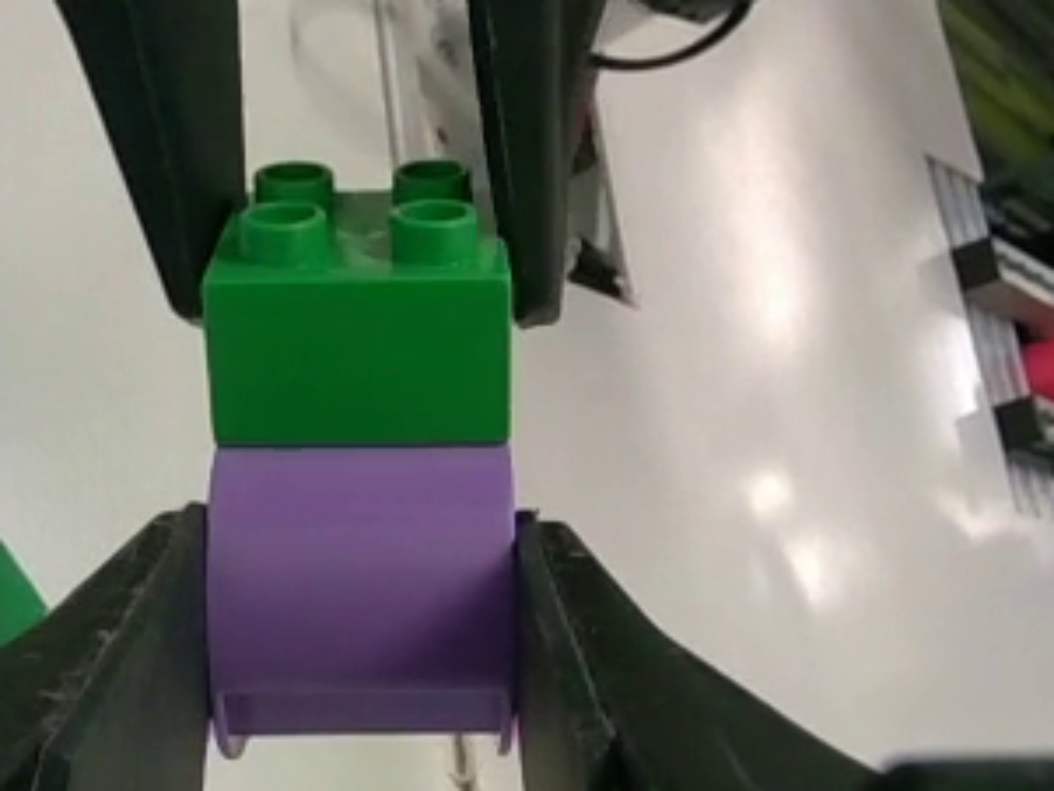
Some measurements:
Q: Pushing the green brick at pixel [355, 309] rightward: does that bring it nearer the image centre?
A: yes
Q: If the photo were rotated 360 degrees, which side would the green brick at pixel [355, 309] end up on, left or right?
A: left
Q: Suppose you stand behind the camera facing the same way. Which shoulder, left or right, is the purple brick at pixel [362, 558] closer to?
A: left
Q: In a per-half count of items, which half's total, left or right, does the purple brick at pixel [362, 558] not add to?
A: right
